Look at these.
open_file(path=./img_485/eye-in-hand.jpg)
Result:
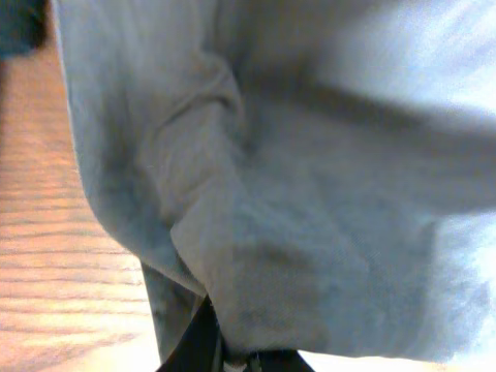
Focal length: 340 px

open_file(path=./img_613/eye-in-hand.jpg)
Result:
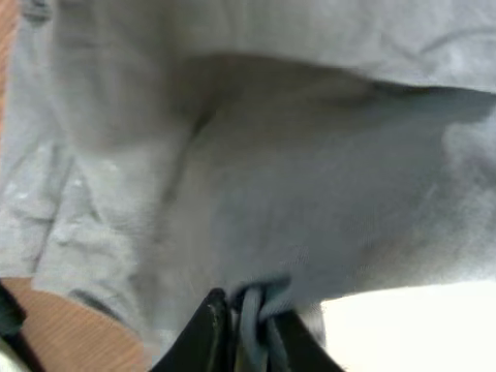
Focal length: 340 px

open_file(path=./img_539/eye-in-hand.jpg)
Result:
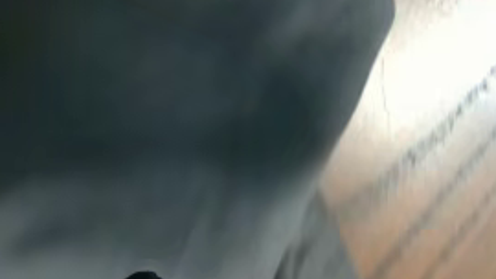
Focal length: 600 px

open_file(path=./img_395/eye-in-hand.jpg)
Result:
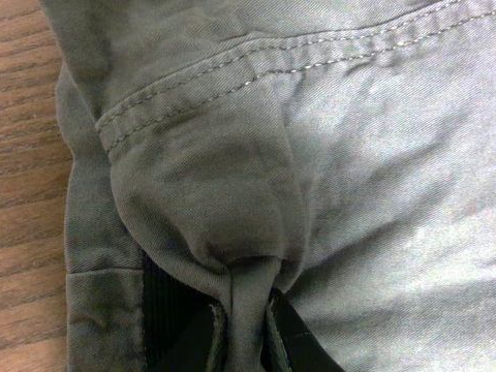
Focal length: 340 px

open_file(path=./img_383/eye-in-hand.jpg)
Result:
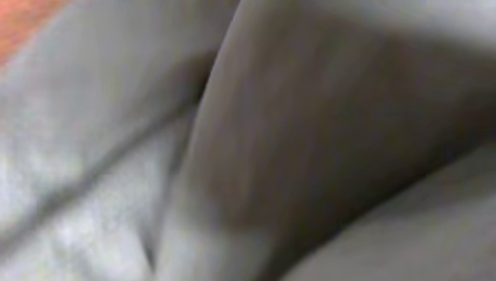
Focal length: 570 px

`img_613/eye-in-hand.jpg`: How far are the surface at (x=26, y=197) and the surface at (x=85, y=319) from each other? Roughly 114mm in a straight line.
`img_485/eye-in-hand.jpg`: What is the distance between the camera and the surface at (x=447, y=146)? 135mm or so.
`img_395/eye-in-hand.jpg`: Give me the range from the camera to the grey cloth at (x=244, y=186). The grey cloth at (x=244, y=186) sits about 112mm away.
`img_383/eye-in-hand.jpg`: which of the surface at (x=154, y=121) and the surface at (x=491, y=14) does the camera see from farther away The surface at (x=154, y=121) is deeper.
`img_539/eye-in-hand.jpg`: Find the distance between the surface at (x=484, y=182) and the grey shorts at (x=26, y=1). About 128mm, straight-line.
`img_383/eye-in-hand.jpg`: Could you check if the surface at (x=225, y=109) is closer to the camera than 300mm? Yes.
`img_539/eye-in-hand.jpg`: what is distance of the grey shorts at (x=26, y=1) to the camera It's about 137mm away.
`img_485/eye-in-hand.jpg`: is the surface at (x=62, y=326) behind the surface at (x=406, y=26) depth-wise Yes.
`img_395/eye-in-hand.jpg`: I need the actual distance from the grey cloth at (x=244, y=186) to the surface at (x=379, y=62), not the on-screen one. Roughly 69mm in a straight line.
